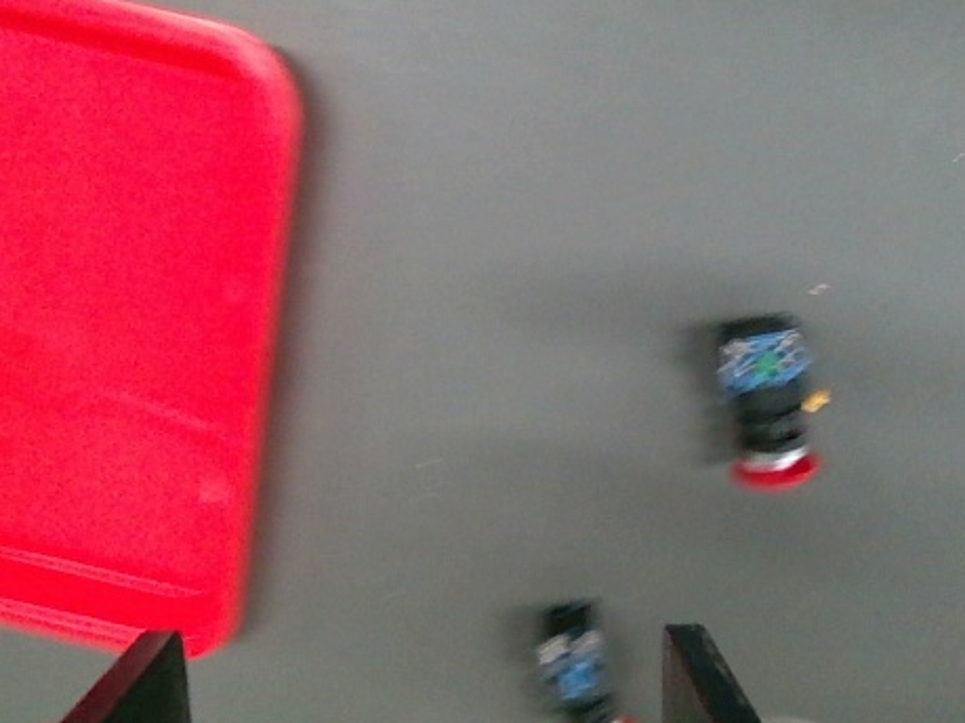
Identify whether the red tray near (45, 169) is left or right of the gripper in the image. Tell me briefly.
For alignment with the red tray near (45, 169), the direction of travel is left.
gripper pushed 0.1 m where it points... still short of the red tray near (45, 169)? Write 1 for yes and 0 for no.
1
